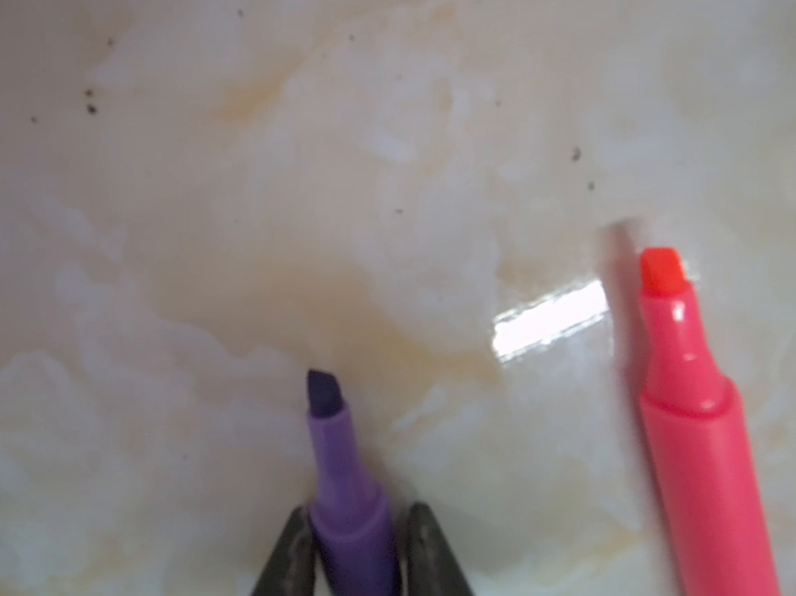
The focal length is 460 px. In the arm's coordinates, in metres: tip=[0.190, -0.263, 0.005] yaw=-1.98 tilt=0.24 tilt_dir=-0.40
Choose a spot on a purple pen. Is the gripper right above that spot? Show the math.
Purple pen: at (350, 507)
Where the gripper would land: (360, 527)
Gap right in the image ≈ -0.002 m
Gap up in the image ≈ 0.014 m
Image right, in the arm's axes = (cos(yaw), sin(yaw)) = (cos(-1.98), sin(-1.98)) = (-0.398, -0.917)
Image up, in the arm's axes = (-sin(yaw), cos(yaw)) = (0.917, -0.398)
Move = gap right · image right + gap up · image up = -0.002 · (-0.398, -0.917) + 0.014 · (0.917, -0.398) = (0.014, -0.004) m
Goal = tip + move = (0.190, -0.263) + (0.014, -0.004) = (0.204, -0.267) m
Distance to move = √(0.014² + (-0.004)²) = 0.015 m
Lined up (within 0.02 m)? 0.015 < 0.02, so yes
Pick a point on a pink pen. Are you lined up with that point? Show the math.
Pink pen: at (692, 410)
Where the gripper would land: (360, 527)
Gap right in the image ≈ 0.053 m
Gap up in the image ≈ 0.033 m
Image right, in the arm's axes = (cos(yaw), sin(yaw)) = (cos(-1.98), sin(-1.98)) = (-0.398, -0.917)
Image up, in the arm's axes = (-sin(yaw), cos(yaw)) = (0.917, -0.398)
Move = gap right · image right + gap up · image up = 0.053 · (-0.398, -0.917) + 0.033 · (0.917, -0.398) = (0.009, -0.062) m
Goal = tip + move = (0.190, -0.263) + (0.009, -0.062) = (0.199, -0.325) m
Distance to move = √(0.009² + (-0.062)²) = 0.063 m
Lined up (within 0.02 m)? 0.063 ≥ 0.02, so no
